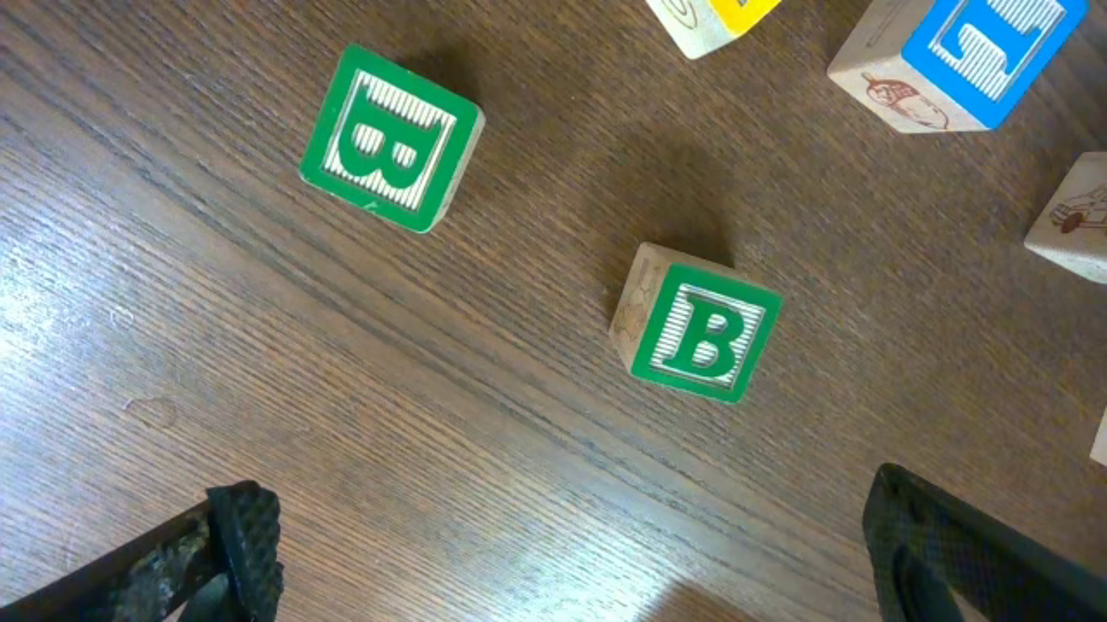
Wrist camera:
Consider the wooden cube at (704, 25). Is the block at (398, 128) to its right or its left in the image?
left
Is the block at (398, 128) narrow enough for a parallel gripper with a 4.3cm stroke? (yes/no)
yes
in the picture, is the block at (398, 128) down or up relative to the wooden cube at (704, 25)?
down
